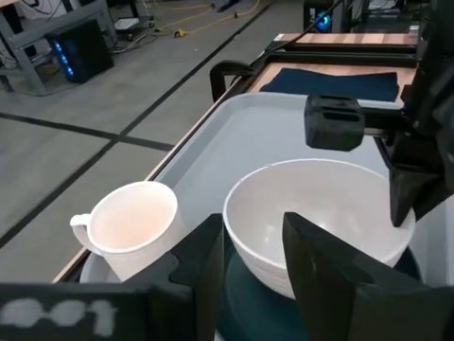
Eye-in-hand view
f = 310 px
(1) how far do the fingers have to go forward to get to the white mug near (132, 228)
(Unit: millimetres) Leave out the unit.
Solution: 175
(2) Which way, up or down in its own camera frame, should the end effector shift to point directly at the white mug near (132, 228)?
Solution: down
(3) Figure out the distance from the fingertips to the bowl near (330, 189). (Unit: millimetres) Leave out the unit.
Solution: 198
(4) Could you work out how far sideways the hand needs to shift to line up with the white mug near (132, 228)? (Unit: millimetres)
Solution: 107 to the left
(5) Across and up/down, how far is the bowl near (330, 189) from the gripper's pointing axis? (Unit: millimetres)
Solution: 86 to the right; 57 down
